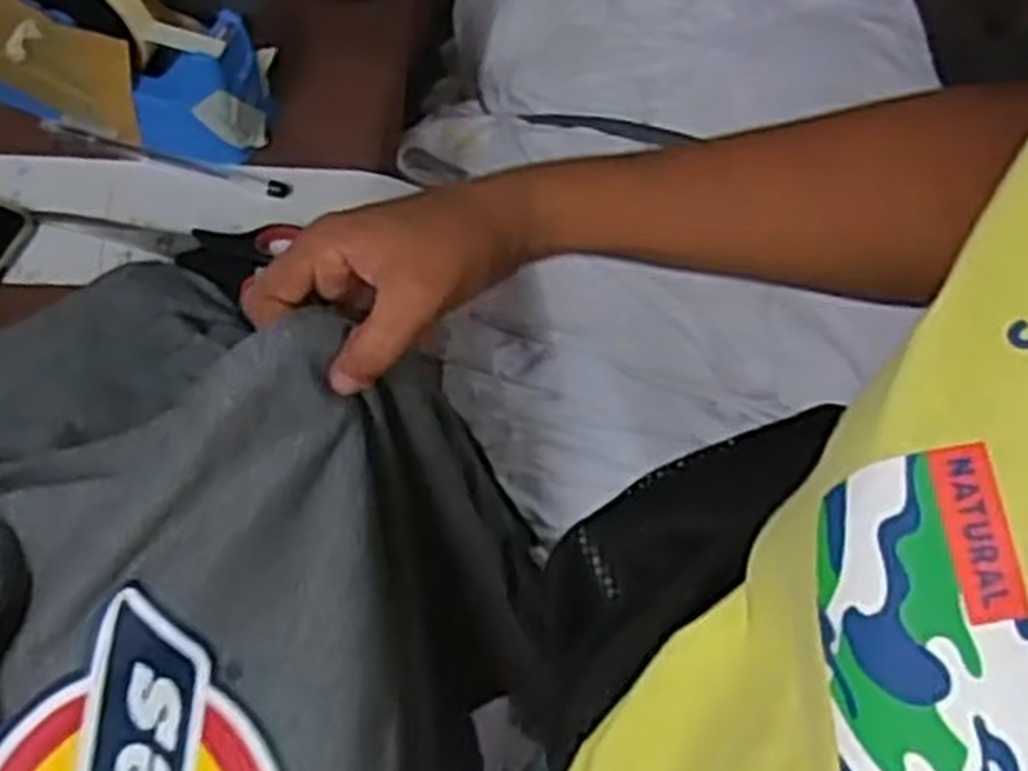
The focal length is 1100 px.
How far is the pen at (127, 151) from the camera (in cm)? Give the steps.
Edge pixels: (41, 123), (290, 193)
Real size across the line of sight: about 14.1 cm
Apparent size = sqrt((290 - 41)^2 + (193 - 123)^2) = 259 px
Distance from the camera = focal length * real size / apparent size = 1100 * 14.1 / 259 = 59.9 cm
